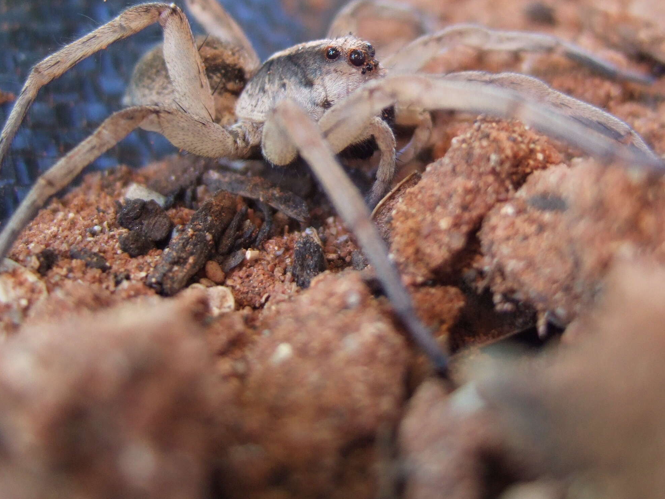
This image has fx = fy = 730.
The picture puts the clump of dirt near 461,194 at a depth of 5 cm.
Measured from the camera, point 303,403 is 4 cm away.
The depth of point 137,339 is 3 cm.
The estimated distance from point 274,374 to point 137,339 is 1 cm.
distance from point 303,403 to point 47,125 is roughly 4 cm
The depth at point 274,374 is 4 cm.
